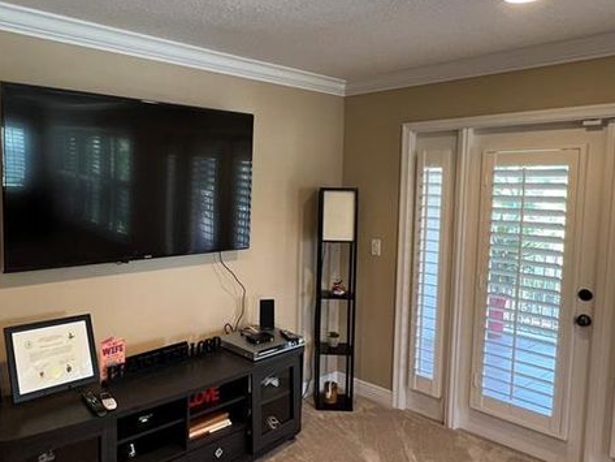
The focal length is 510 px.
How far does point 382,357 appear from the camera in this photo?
3.89 meters

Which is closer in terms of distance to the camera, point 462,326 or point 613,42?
point 613,42

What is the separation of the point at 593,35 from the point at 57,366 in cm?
319

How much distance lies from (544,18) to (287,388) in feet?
7.96

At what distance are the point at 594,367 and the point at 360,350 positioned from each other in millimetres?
1573

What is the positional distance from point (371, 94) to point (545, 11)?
61.3 inches

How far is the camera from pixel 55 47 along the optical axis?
2370mm

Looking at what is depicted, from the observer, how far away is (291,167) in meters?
3.67

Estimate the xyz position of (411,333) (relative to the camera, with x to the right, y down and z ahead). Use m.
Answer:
(0.72, 0.74, 3.73)

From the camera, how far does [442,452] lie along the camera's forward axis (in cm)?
322

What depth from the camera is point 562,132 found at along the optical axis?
308cm

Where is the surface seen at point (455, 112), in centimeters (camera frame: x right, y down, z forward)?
(94, -77, 343)

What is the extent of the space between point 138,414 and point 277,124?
2104 millimetres

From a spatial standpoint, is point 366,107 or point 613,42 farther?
point 366,107

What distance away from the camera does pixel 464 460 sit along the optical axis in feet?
10.3

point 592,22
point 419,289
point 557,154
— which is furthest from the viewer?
point 419,289

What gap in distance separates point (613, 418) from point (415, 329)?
3.99 ft

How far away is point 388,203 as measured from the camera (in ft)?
12.4

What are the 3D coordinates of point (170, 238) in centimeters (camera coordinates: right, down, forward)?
(-79, 5, 280)

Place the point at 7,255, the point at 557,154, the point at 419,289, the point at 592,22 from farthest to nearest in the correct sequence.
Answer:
the point at 419,289
the point at 557,154
the point at 592,22
the point at 7,255

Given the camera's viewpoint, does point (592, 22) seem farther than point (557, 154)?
No

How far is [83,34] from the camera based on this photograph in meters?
2.44

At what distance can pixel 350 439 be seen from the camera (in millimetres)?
3300
